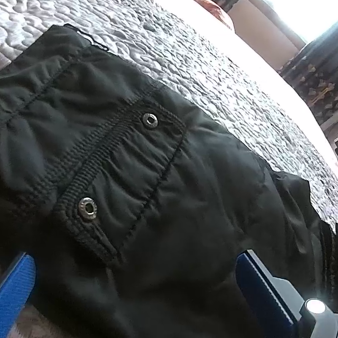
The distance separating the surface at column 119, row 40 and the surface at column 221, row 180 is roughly 24.1 cm.
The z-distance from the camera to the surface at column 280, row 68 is 302.5 cm.
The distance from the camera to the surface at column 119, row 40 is 31.6 cm.
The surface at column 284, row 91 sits 111.9 cm from the camera.
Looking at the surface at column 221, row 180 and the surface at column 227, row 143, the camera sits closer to the surface at column 221, row 180.
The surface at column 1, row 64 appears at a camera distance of 16.9 cm.
